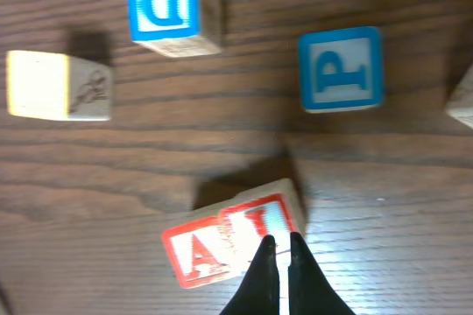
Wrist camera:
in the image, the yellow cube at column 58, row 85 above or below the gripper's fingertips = above
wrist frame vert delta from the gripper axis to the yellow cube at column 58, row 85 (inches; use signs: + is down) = -2
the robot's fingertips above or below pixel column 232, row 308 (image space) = above
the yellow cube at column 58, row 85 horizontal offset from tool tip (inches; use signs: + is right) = -4
